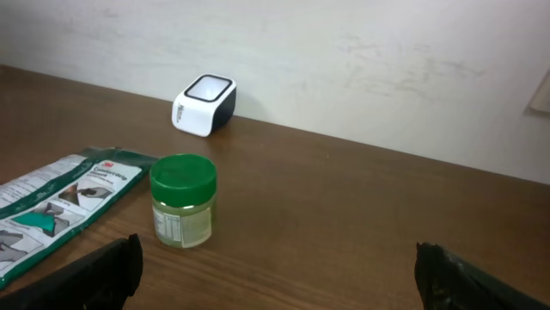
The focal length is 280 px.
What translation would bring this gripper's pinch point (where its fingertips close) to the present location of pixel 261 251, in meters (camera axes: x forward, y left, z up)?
(0.219, 0.012, -0.075)

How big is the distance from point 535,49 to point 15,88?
1026 mm

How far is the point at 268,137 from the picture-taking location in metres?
0.574

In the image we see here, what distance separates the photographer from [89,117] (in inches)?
21.46

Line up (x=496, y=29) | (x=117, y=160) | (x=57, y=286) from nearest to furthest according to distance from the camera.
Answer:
(x=57, y=286)
(x=117, y=160)
(x=496, y=29)

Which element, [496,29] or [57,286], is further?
[496,29]

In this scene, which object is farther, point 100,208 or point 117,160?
point 117,160

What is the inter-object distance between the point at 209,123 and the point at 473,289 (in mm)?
491

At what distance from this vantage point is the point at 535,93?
481 millimetres

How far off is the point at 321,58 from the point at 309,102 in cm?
9.2

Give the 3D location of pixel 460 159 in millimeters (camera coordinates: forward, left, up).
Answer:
(570, -387, -12)

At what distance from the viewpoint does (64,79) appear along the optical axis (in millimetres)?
714

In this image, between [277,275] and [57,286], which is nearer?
[57,286]

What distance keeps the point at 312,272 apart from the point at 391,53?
417mm

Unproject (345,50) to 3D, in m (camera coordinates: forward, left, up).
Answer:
(0.529, -0.138, 0.197)

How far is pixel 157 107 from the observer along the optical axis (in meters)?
0.633

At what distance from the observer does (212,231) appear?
0.318m

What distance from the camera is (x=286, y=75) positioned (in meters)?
0.580

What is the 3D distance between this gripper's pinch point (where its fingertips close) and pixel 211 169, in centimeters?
20.8

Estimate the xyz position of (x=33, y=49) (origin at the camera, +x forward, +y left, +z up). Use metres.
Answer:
(0.710, 0.615, 0.268)

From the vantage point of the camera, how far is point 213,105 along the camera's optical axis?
0.518 m

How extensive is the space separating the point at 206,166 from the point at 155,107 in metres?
0.407

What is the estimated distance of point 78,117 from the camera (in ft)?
1.766

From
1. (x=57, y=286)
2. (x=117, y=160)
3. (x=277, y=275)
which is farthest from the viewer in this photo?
(x=117, y=160)

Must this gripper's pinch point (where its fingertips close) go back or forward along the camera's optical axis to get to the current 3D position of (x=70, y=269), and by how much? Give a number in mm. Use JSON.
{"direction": "back", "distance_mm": 26}

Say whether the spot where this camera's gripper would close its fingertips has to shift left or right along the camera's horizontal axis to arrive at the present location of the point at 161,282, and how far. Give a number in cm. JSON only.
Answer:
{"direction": "left", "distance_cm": 10.5}

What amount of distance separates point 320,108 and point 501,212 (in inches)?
14.25
